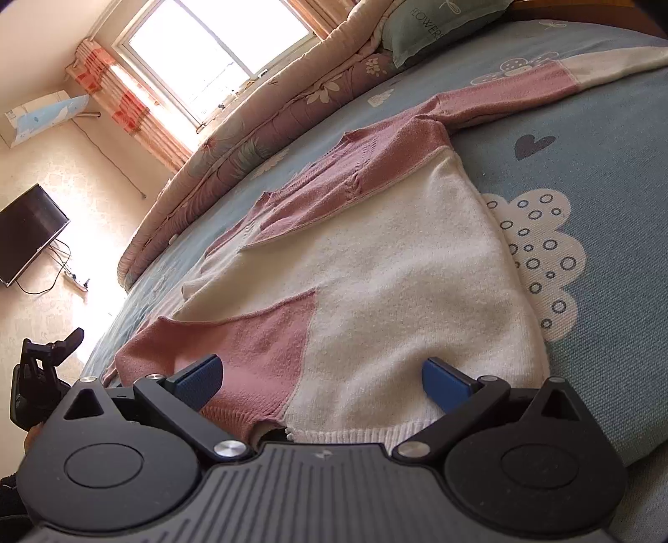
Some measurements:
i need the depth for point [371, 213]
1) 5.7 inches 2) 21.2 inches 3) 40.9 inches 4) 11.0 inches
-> 4)
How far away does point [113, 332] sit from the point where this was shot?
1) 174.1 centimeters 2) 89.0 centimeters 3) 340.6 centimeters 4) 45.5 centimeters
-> 2)
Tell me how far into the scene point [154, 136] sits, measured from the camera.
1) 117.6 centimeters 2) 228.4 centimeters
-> 2)
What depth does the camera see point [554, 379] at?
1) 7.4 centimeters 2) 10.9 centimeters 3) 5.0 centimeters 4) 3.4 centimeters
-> 1)
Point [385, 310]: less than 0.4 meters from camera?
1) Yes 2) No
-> 1)
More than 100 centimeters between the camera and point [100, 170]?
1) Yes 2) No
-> 1)
